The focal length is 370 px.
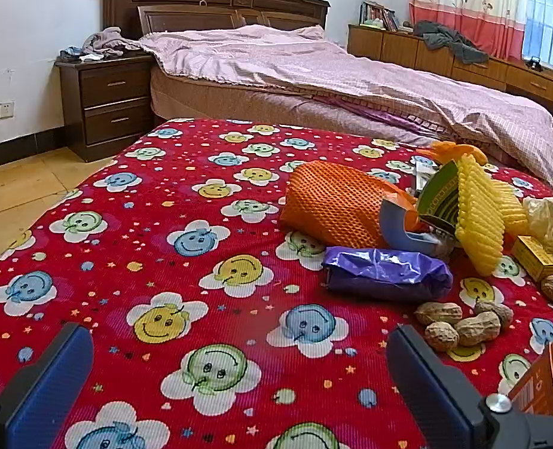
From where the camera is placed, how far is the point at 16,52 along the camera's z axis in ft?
4.61

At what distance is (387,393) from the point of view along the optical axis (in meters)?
0.15

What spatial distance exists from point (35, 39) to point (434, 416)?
2.16 meters

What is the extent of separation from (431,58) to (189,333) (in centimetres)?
357.2

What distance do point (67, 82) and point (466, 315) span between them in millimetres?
1995

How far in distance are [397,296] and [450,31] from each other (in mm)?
3643

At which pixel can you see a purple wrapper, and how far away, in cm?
[387, 274], 20.1 cm

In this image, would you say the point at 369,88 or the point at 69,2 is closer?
the point at 369,88

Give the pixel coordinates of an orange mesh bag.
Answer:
[336, 204]

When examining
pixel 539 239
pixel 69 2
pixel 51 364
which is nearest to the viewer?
pixel 51 364

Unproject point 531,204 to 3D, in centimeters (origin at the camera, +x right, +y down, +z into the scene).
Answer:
(22.8, -1.7, 27.0)

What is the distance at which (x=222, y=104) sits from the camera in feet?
4.79

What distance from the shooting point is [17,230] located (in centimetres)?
113.3

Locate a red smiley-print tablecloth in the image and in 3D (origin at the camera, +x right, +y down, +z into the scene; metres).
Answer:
[222,257], at (-0.034, 0.021, 0.228)

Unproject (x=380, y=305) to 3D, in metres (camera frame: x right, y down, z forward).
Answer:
(0.060, 0.046, 0.201)

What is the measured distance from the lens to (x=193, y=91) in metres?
1.55

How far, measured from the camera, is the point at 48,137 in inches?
69.28

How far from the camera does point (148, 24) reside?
5.998ft

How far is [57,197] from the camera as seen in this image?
53.58 inches

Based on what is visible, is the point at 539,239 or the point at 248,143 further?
the point at 248,143
